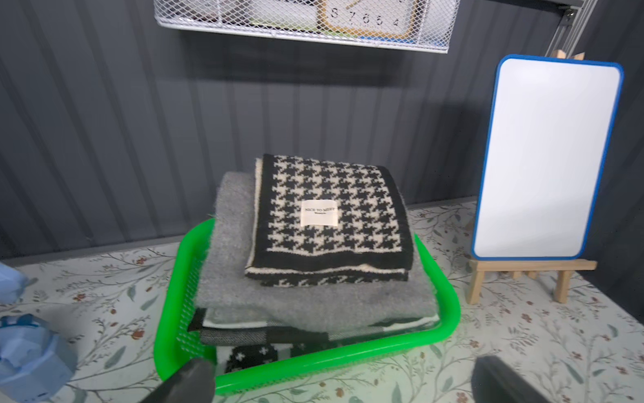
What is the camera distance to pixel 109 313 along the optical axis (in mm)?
428

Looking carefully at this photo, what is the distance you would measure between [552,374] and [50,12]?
0.820 meters

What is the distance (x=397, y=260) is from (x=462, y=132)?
480mm

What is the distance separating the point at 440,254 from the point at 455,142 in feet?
0.919

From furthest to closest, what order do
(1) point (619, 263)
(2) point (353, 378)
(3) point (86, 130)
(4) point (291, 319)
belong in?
1. (1) point (619, 263)
2. (3) point (86, 130)
3. (2) point (353, 378)
4. (4) point (291, 319)

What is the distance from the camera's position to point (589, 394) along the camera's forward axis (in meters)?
0.352

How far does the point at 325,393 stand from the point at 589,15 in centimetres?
82.0

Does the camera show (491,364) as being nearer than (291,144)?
Yes

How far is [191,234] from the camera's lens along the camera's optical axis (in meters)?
0.429

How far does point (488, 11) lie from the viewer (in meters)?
0.526

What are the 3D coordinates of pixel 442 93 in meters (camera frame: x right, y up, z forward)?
(0.266, 0.219, 0.592)

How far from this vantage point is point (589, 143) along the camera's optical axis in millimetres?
410

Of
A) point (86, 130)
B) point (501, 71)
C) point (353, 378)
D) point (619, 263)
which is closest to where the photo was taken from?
point (353, 378)

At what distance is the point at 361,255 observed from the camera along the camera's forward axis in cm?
32.6

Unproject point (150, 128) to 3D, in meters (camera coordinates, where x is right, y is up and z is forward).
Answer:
(-0.281, 0.111, 0.479)

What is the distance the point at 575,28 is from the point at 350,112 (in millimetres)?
504

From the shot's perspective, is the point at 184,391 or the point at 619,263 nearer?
the point at 184,391

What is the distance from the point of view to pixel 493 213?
430 mm

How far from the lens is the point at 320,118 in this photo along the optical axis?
0.548m

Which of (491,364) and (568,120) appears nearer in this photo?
(491,364)

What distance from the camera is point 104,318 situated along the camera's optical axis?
42.1cm

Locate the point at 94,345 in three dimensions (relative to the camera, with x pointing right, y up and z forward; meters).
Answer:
(-0.309, -0.185, 0.389)

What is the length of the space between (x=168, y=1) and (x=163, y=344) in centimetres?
33.8
